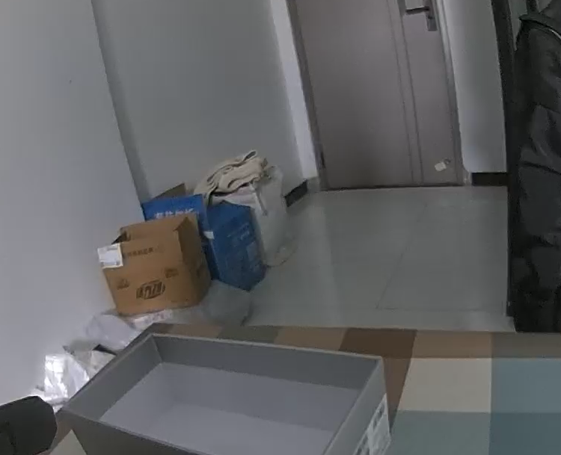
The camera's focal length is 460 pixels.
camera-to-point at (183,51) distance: 1.8 m.
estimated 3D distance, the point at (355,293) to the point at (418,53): 1.6 m.
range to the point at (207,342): 0.3 m.
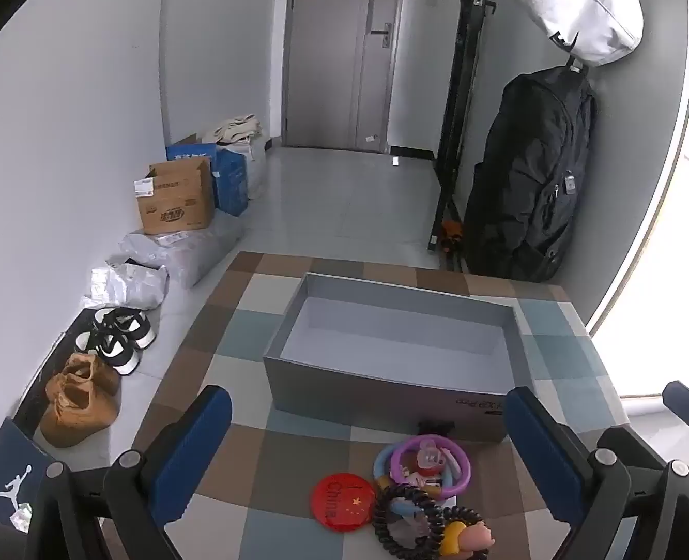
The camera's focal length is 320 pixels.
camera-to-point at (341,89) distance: 2.2 m.
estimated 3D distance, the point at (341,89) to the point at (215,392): 2.6 m.
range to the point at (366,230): 1.4 m.
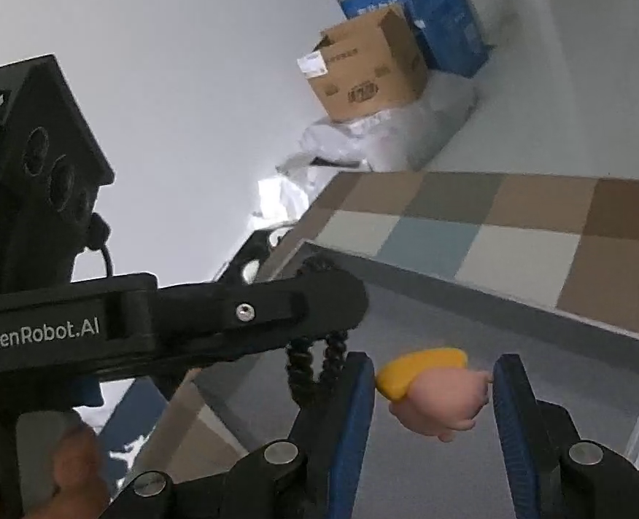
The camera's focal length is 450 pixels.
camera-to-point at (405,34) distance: 1.0 m.
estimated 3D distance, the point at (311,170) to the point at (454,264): 0.9 m.
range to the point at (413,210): 0.3 m.
